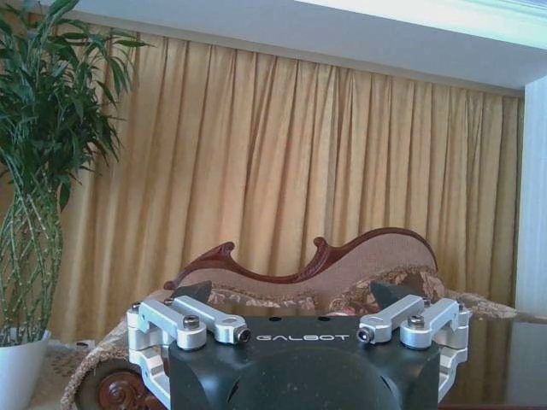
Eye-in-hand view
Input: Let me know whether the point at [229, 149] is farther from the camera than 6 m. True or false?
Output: False.
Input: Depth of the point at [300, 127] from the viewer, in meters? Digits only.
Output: 2.67
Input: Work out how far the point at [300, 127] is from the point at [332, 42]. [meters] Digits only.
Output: 0.65
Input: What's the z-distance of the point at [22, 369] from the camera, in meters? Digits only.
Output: 1.64
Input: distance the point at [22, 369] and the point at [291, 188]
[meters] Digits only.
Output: 1.94
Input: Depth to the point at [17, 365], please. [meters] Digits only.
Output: 1.62
